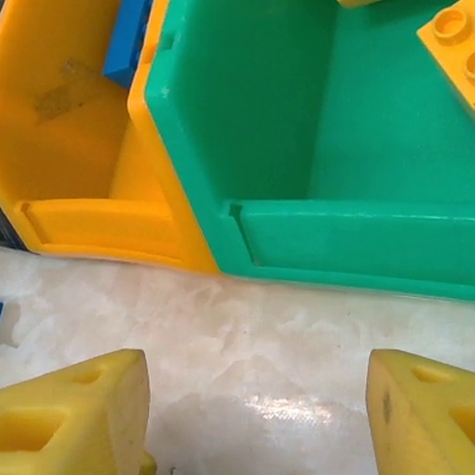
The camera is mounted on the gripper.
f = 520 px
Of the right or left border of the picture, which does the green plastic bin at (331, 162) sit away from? left
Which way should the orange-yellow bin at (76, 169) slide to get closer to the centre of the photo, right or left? right
